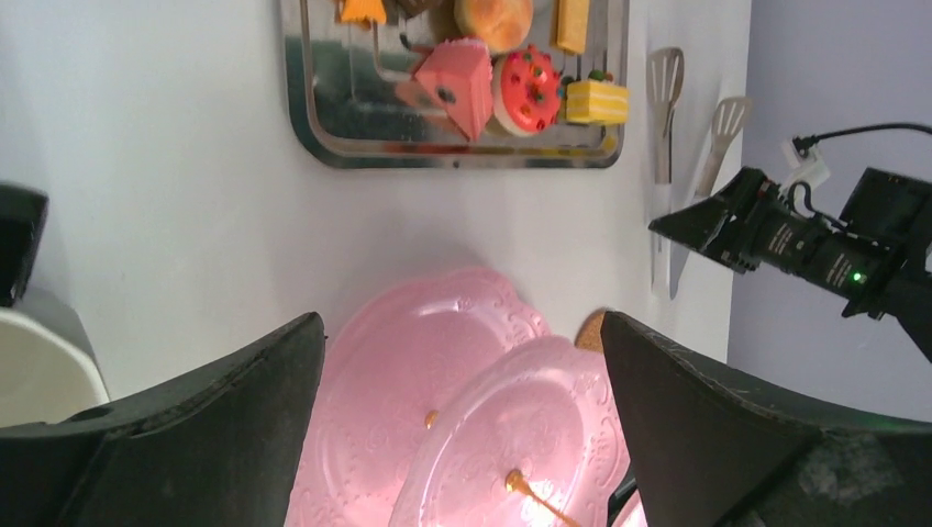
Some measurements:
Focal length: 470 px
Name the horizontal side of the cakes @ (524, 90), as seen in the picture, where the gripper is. left
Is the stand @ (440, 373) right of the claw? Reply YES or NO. NO
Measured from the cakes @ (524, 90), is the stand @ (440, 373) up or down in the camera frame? down
